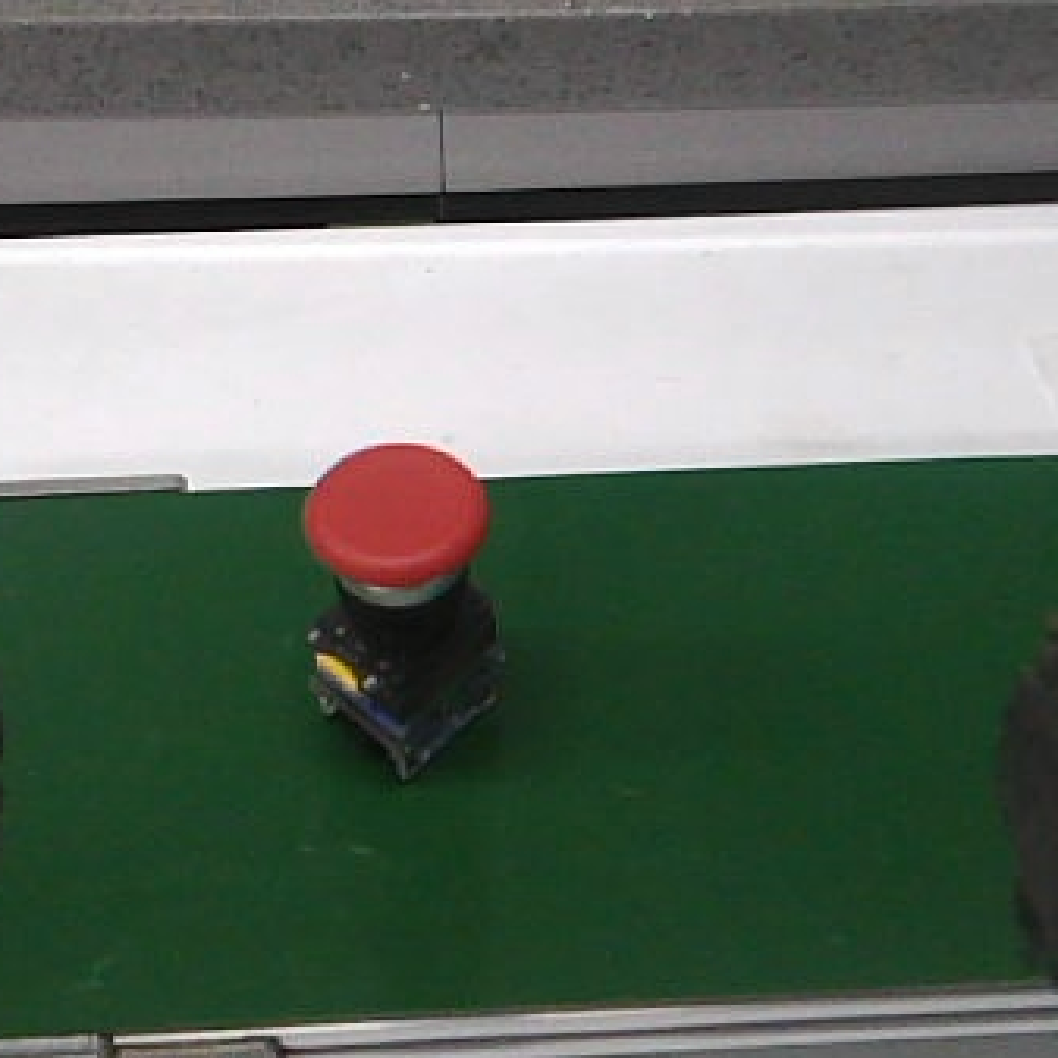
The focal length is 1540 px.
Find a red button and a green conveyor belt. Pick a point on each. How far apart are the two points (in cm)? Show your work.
Red button: pixel (397, 513), depth ≈ 32.6 cm
Green conveyor belt: pixel (726, 786), depth ≈ 35.7 cm
Offset in the image plane ≈ 9.9 cm
Depth offset = 35.7 - 32.6 = 3.1 cm
Total distance = √(offset in the image plane² + depth offset²) = √(9.9² + 3.1²) = 10.4 cm
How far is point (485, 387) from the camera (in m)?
0.545
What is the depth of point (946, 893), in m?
0.338
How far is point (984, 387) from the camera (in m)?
0.547
